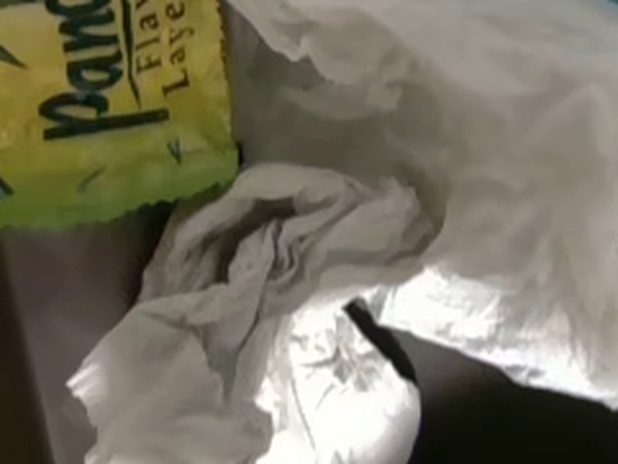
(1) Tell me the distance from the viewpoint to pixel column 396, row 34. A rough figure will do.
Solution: 11cm
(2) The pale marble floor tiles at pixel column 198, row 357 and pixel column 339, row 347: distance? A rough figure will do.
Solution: I can't tell, because I don't see any pale marble floor tiles.
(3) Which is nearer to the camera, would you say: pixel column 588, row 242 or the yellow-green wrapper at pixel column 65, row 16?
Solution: pixel column 588, row 242
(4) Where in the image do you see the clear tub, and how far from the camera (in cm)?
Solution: I can't find the clear tub in this picture.
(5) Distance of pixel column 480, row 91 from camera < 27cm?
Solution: yes
